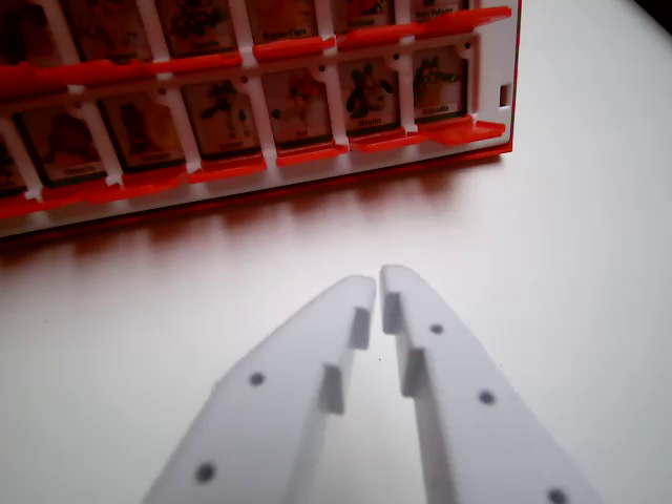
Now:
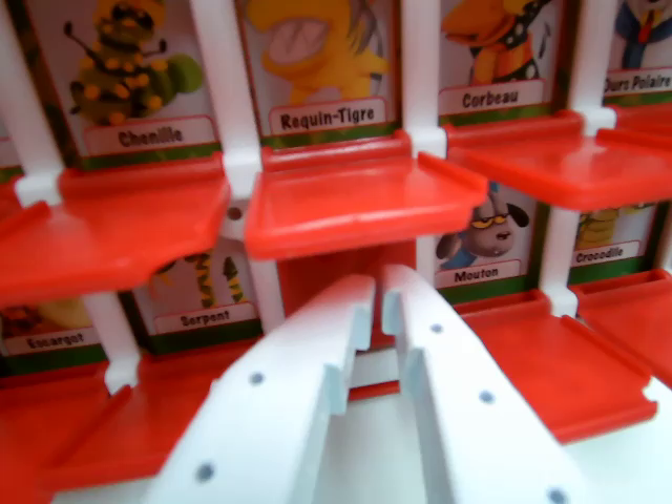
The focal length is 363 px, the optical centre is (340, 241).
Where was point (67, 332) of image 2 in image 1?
[162, 151]
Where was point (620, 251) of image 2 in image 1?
[447, 108]
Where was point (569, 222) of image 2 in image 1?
[408, 82]
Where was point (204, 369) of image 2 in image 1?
[233, 164]
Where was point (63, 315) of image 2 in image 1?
[161, 141]
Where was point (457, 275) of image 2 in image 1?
[359, 122]
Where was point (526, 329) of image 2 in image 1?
[390, 139]
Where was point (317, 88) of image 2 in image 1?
[278, 19]
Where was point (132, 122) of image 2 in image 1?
[197, 37]
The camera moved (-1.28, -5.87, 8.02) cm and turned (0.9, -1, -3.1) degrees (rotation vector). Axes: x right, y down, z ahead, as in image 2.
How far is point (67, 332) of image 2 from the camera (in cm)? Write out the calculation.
Match in image 1: (162, 151)
Lens distortion: small
Without the rotation = (162, 151) rotated by (-0.9, 1, 3.1) degrees = (175, 149)
Shift in y = 149 - 332 = -183 px
Pixels from centre = 149 - 241 = -92 px
Depth = (focal length * move down - pixels from centre * move ahead) / shift = (363 * (-5.87) - (-92) * 8.02) / (-183) = (-2130.81 - (-737.84)) / (-183) = -1392.97 / (-183) = 7.6 cm
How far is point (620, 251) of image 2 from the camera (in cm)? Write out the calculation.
Match in image 1: (447, 108)
Lens distortion: small
Without the rotation = (447, 108) rotated by (-0.9, 1, 3.1) degrees = (460, 120)
Shift in x = 460 - 620 = -160 px
Pixels from centre = 460 - 340 = 120 px
Depth = (focal length * move right - pixels from centre * move ahead) / shift = (363 * (-1.28) - 120 * 8.02) / (-160) = (-464.64 - 962.4) / (-160) = -1427.04 / (-160) = 8.9 cm
